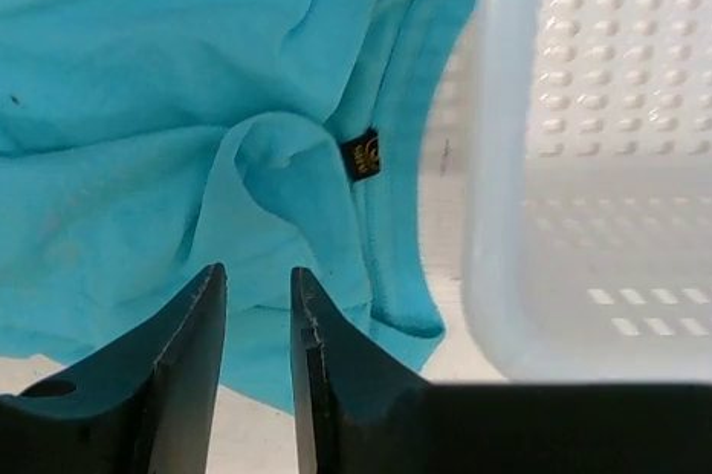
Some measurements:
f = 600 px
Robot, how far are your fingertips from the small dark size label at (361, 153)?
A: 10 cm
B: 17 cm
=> A
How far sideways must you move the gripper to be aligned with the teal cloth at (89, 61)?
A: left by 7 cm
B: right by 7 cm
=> A
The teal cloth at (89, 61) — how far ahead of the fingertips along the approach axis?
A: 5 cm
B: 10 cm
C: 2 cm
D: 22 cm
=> B
